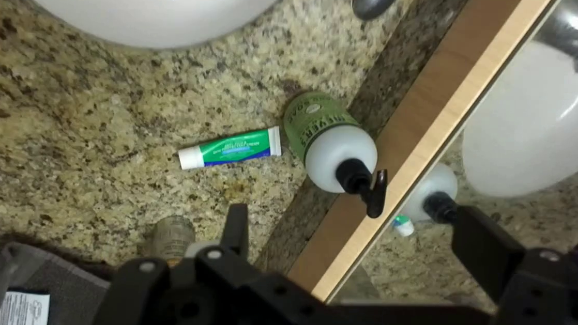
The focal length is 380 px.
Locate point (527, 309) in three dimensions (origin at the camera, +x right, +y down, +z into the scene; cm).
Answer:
(5.4, 3.3, 8.5)

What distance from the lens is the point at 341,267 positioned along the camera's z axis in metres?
0.381

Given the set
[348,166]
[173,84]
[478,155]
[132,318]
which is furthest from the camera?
[478,155]

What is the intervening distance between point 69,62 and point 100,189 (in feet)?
0.472

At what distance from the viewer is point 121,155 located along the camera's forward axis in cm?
41.3

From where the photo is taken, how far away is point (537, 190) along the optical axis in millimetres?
589

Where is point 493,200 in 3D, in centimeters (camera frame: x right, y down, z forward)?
(31.2, 5.9, 58.3)

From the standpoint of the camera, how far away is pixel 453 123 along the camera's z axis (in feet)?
1.043

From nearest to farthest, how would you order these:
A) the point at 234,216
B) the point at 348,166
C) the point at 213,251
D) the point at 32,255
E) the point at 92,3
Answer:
the point at 213,251 → the point at 234,216 → the point at 348,166 → the point at 92,3 → the point at 32,255

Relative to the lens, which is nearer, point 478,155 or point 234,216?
point 234,216

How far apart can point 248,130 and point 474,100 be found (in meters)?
0.232

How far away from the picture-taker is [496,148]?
1.744 ft

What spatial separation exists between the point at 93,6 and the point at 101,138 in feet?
0.426

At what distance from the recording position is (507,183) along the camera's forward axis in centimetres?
57.1

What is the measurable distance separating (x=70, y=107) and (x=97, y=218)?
13.9 centimetres

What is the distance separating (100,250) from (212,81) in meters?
0.260

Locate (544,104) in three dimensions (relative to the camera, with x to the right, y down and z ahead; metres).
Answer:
(0.332, -0.076, 0.501)

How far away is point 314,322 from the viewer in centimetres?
7.9

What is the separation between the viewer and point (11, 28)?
33.4cm

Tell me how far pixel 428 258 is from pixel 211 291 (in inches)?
21.96

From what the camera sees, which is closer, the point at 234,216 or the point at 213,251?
the point at 213,251

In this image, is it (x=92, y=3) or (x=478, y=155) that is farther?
(x=478, y=155)

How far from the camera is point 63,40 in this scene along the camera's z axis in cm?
34.7
